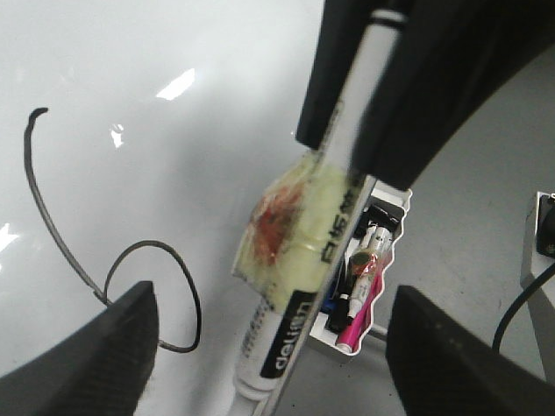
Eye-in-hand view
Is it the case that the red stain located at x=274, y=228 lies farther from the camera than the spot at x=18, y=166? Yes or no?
no
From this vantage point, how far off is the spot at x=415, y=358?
9.9 cm
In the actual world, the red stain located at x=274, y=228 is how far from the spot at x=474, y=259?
149.8 cm
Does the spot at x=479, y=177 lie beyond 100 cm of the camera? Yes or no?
yes
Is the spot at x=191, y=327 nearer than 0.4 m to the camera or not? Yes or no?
yes
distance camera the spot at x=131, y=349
9.3 cm
